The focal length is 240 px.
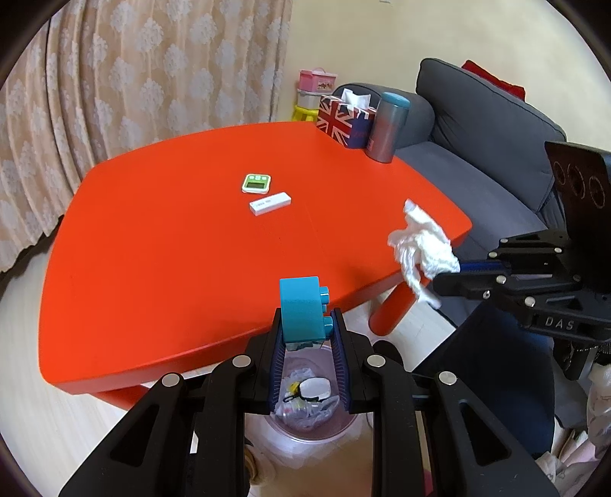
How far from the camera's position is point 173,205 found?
11.65 inches

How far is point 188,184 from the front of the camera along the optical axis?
33.5 cm

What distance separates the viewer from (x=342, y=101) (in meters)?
0.493

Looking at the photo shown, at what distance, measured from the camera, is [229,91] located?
3.299 feet

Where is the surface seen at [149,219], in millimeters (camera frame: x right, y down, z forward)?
(-222, -55, 271)

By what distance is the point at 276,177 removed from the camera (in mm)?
370

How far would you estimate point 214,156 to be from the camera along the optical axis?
402 mm

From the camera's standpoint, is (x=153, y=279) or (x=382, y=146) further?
(x=382, y=146)

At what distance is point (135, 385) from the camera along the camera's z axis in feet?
0.554

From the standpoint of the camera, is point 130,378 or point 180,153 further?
point 180,153

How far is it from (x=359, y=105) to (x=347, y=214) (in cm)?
35.4

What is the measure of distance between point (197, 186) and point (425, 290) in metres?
0.345

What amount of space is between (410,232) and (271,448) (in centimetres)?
61.6

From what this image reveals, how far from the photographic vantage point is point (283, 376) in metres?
0.545

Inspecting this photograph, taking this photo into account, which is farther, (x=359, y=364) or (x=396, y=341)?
(x=396, y=341)

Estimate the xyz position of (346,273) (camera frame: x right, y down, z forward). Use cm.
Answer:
(4.3, 1.6, 25.9)

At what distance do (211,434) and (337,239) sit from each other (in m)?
0.265
